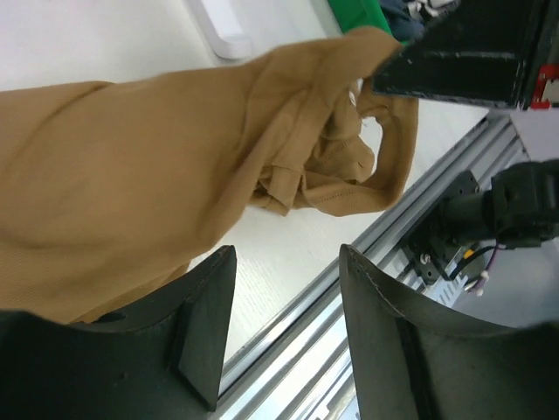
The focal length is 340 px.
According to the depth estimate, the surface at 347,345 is 344 mm from the camera.
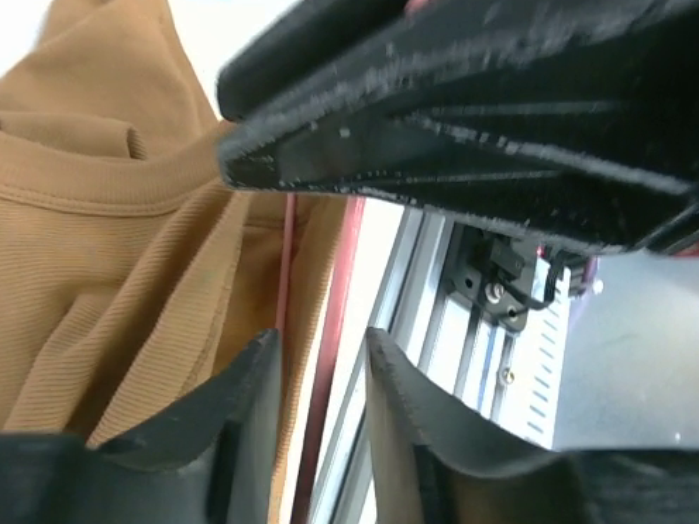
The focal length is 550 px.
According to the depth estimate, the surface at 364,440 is 287 mm from the camera.
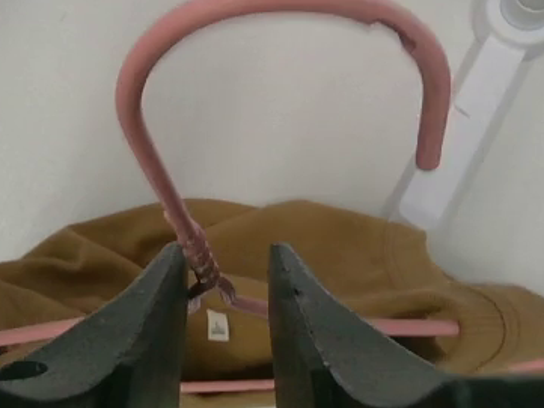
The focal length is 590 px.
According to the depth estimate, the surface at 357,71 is 438 mm from the camera.
